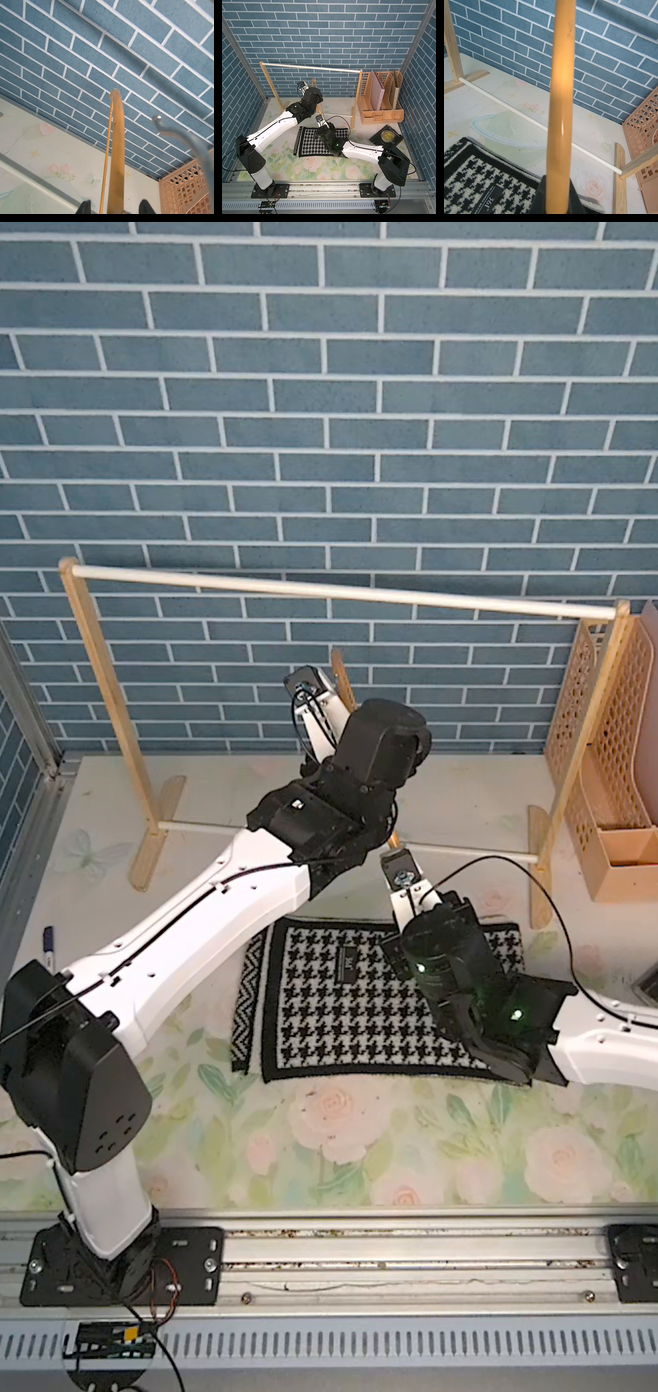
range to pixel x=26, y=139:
439 millimetres
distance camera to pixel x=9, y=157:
383 millimetres
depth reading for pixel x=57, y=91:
448 millimetres
